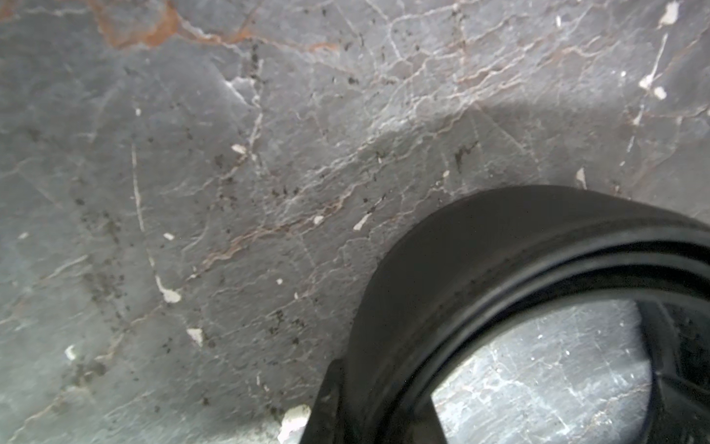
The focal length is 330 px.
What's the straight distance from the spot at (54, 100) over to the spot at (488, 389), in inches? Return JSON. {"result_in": 5.4}
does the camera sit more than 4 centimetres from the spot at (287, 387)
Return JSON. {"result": true}
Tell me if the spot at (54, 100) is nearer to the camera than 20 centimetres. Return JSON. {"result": true}
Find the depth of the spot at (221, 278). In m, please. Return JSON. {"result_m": 0.088}
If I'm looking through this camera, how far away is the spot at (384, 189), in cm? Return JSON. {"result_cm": 8.7}
